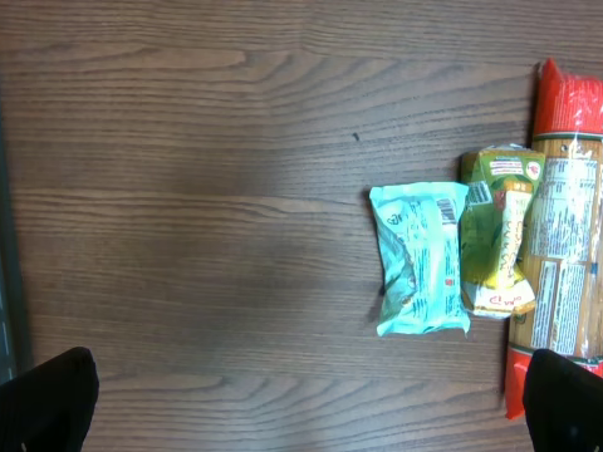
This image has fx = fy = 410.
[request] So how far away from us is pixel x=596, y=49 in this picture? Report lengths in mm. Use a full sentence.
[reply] Relative to the camera, pixel x=596, y=49 sits at a depth of 350 mm.
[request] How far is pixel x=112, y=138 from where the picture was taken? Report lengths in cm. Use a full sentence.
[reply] From the lens, pixel x=112, y=138 is about 35.0 cm away.
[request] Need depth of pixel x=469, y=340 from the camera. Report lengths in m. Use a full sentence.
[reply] The estimated depth of pixel x=469, y=340 from the camera is 0.367 m.
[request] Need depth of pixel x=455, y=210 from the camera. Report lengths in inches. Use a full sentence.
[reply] The depth of pixel x=455, y=210 is 13.2 in.
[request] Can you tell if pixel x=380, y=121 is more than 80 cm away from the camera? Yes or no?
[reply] No
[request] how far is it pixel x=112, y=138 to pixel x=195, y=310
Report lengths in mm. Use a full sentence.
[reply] The vector from pixel x=112, y=138 to pixel x=195, y=310 has a length of 165 mm.
